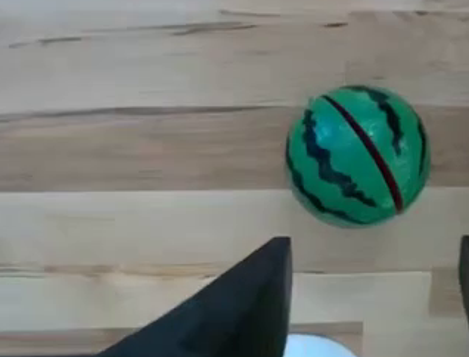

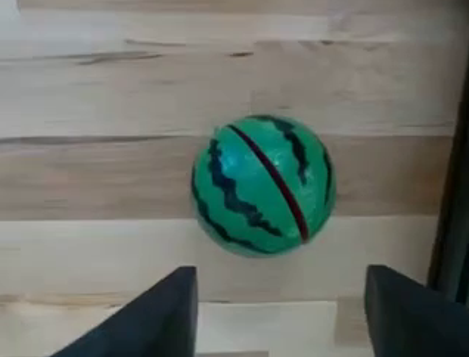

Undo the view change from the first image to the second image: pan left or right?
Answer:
Left.
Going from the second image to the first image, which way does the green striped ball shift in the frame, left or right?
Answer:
Right.
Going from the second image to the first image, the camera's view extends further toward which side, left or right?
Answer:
Left.
